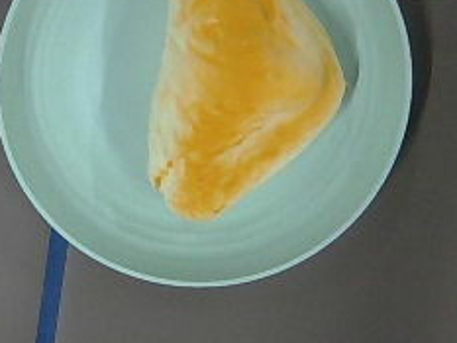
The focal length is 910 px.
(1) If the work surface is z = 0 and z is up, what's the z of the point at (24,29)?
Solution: 1.6 cm
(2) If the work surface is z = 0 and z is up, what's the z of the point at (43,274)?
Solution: 0.0 cm
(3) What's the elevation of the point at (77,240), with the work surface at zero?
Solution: 1.7 cm
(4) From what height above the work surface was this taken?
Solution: 45.3 cm
